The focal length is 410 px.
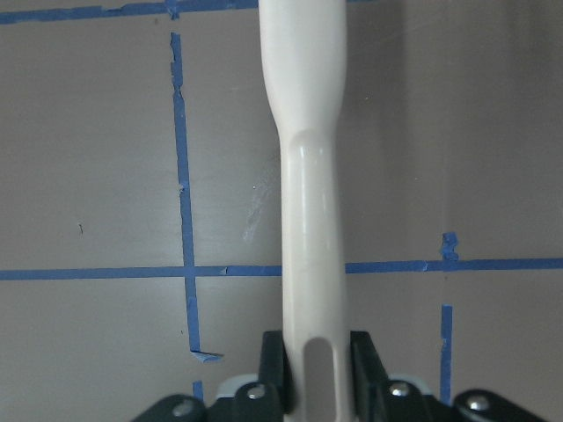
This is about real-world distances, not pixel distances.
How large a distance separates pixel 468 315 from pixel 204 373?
25.9cm

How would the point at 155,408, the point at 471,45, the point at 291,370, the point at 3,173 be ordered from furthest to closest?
the point at 3,173
the point at 471,45
the point at 291,370
the point at 155,408

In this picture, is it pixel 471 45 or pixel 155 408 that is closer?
pixel 155 408

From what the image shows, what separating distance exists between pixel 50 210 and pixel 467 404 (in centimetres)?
39.4

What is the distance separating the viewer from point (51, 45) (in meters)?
0.37

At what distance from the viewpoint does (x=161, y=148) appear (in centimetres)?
37.3

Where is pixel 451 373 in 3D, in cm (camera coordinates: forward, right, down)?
(38.9, 16.0, 15.4)

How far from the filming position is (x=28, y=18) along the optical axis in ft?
1.19

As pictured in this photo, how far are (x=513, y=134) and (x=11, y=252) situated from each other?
47.8 centimetres

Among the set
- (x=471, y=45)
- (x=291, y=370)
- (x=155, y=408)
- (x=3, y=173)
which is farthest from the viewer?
(x=3, y=173)

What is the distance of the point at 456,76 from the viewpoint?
0.35 m

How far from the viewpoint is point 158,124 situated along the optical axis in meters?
0.37

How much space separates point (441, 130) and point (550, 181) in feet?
0.35

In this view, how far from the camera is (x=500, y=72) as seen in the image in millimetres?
348

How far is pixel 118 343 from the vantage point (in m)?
0.40

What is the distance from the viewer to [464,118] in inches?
13.98

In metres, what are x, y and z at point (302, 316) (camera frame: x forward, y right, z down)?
(0.151, 0.007, 0.038)

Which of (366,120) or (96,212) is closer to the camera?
(366,120)

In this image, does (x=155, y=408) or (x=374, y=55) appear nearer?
(x=155, y=408)

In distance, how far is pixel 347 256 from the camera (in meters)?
0.38

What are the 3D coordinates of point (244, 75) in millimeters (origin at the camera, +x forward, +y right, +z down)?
(361, -34, -121)

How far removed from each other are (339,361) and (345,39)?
5.44 inches
